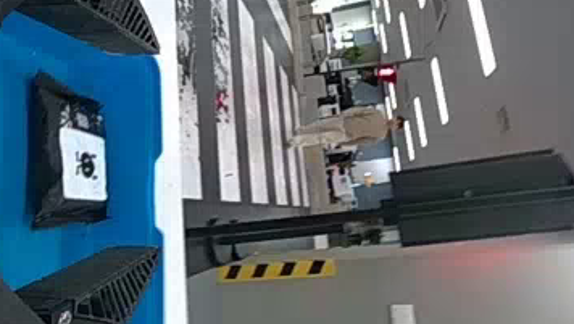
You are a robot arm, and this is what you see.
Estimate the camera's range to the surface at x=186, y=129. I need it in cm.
The surface at x=186, y=129 sits about 221 cm away.
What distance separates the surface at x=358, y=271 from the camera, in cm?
The camera is 219 cm from the surface at x=358, y=271.
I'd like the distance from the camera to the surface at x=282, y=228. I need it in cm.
It's 159 cm away.
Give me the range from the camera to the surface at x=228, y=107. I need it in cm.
Its depth is about 299 cm.
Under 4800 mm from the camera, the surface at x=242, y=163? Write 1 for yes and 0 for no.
1
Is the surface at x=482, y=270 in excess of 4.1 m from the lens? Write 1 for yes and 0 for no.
0
